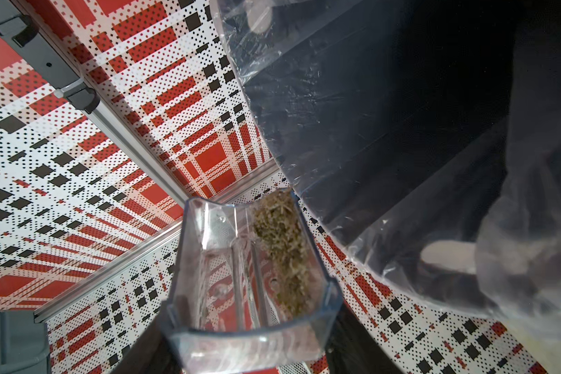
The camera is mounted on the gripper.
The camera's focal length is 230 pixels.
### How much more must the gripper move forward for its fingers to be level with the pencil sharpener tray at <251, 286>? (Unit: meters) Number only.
0.014

